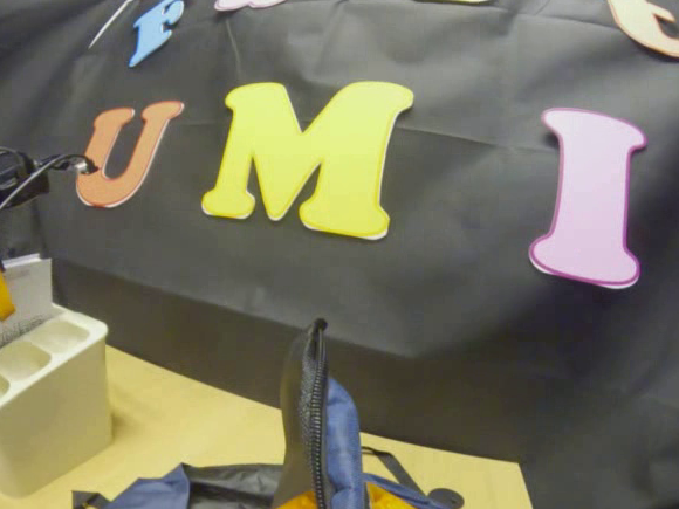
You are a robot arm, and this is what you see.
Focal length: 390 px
Input: I'm trying to tell which is farther from the camera, point (x=499, y=397) or point (x=599, y=207).
Output: Point (x=499, y=397)
Input: I'm trying to tell which is farther from the camera, point (x=468, y=503) or point (x=285, y=77).
Output: Point (x=285, y=77)
Input: I'm trying to tell which is farther from the camera, point (x=211, y=280) or point (x=145, y=465).
Output: Point (x=211, y=280)
Input: the depth at point (x=235, y=248)?
Output: 0.647 m
Input: Find the real distance, not the image one, between point (x=468, y=503) and point (x=599, y=207).
Output: 0.523 m
Input: How far apart are point (x=235, y=248) and point (x=145, y=465) in real space, point to point?
Output: 0.427 m
